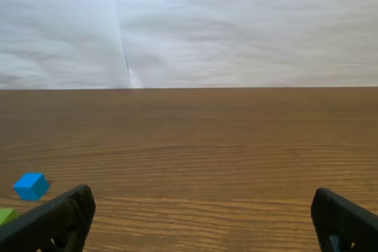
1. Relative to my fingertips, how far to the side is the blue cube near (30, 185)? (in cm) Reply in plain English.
Centering the tool tip on the blue cube near (30, 185) calls for a sideways translation of 23.5 cm to the left.
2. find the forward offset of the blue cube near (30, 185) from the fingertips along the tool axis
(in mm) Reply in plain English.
Along where the gripper points, the separation between its tips and the blue cube near (30, 185) is 157 mm.
